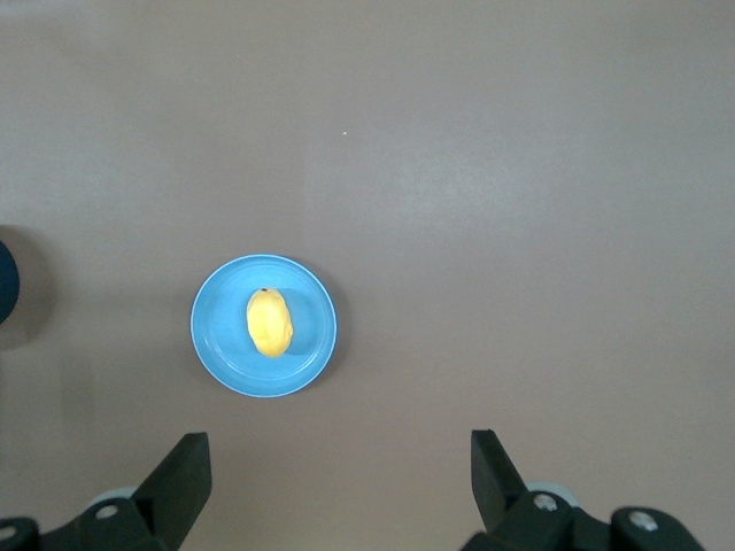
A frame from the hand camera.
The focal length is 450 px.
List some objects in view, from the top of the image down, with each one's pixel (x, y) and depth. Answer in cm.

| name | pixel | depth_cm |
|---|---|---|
| dark blue round object | [9, 277] | 60.5 |
| yellow lemon | [270, 327] | 56.1 |
| blue plate | [222, 342] | 61.9 |

